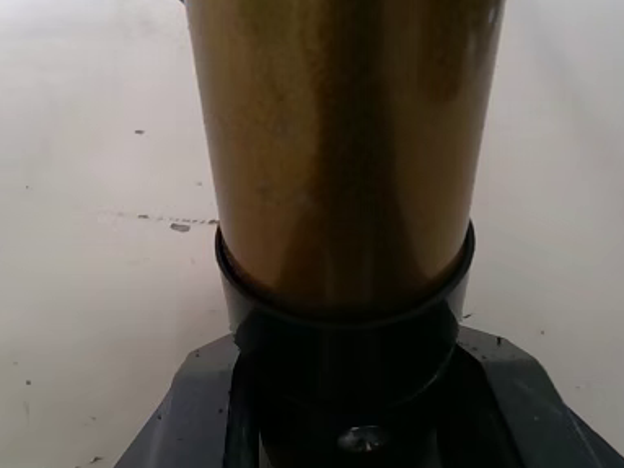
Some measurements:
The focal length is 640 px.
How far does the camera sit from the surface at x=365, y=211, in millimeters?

around 63mm

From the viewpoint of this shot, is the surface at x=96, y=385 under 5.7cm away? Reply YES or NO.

NO

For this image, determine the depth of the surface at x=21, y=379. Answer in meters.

around 0.105m

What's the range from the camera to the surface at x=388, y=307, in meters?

around 0.067m

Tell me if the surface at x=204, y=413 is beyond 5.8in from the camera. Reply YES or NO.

NO

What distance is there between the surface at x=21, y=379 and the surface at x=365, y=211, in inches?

around 2.9in

